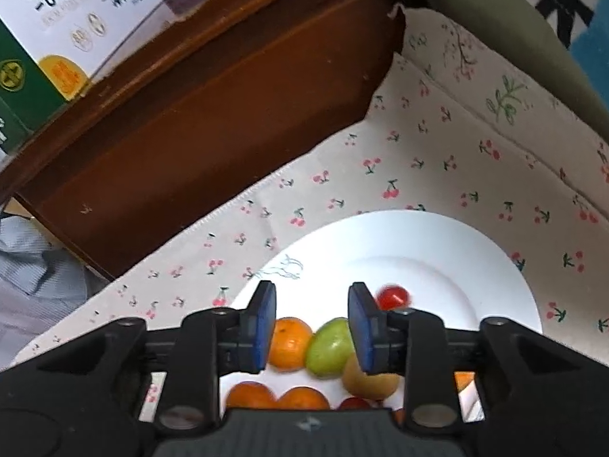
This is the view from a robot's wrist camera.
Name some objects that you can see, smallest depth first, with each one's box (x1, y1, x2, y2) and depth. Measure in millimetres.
brown round fruit: [342, 353, 401, 401]; 191 mm
orange fruit: [276, 386, 330, 410]; 198 mm
green fruit: [305, 318, 354, 378]; 214 mm
orange fruit: [225, 381, 276, 409]; 215 mm
white plate: [220, 210, 542, 408]; 229 mm
orange fruit: [269, 317, 313, 371]; 232 mm

